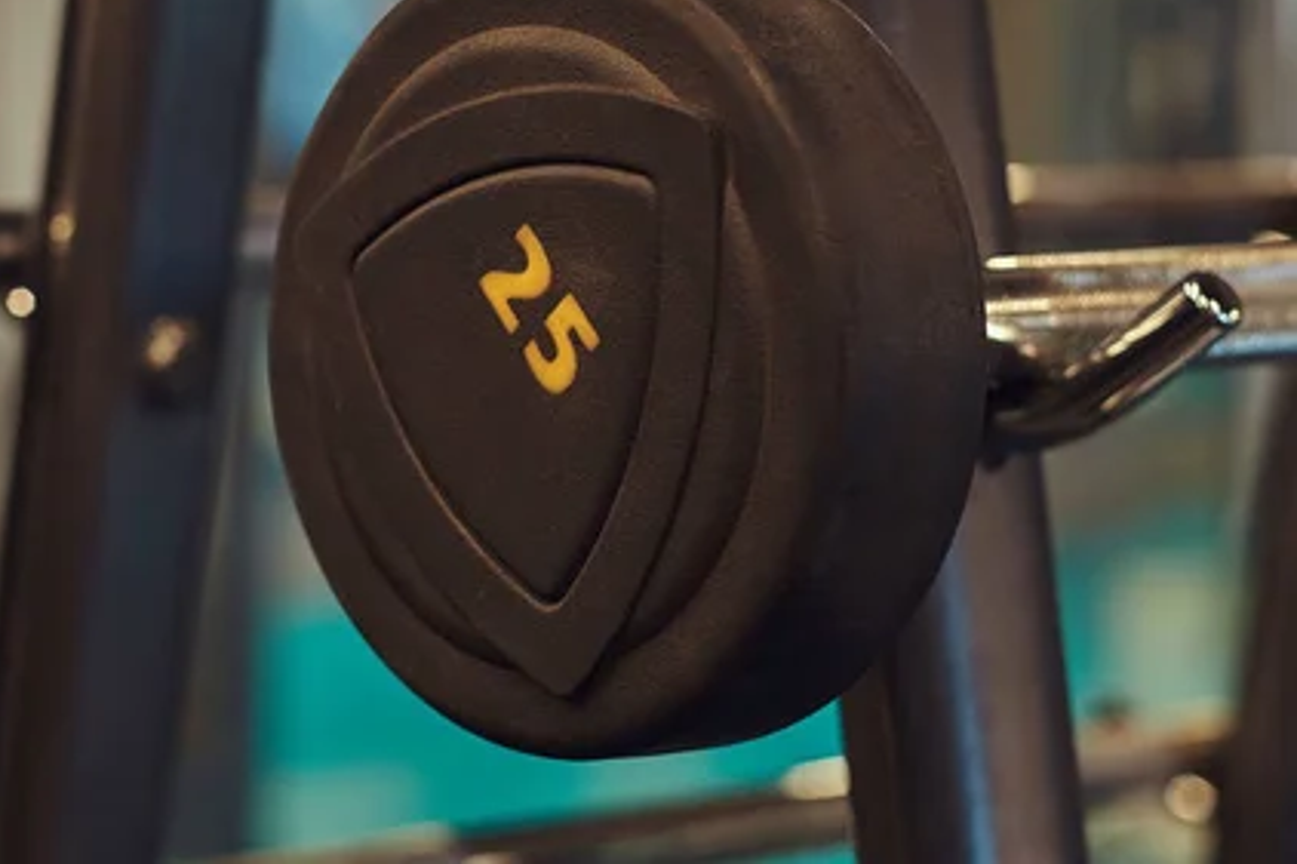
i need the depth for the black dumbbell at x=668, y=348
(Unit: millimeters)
730 mm
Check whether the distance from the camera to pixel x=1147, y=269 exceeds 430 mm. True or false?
True
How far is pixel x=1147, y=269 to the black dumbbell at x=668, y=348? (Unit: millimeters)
137 mm
